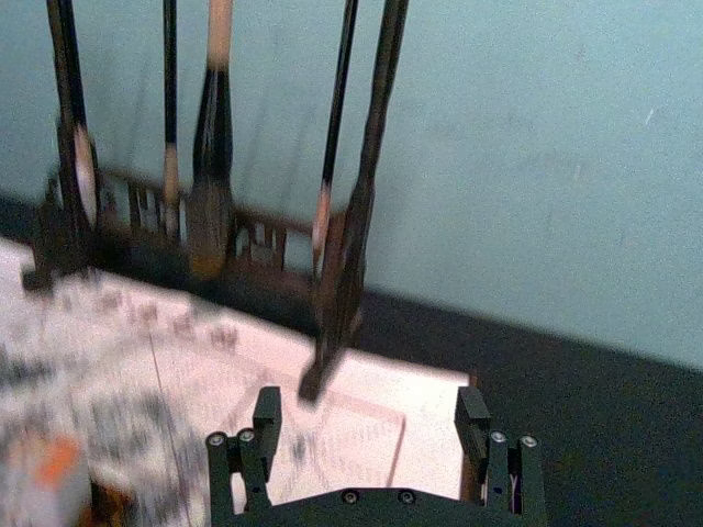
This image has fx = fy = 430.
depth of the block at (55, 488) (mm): 138
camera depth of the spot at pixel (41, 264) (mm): 349
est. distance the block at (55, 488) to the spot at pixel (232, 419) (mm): 131
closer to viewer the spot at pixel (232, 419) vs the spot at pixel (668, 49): spot at pixel (232, 419)
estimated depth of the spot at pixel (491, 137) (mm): 369
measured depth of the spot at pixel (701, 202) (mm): 348
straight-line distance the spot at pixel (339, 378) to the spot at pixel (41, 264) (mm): 260
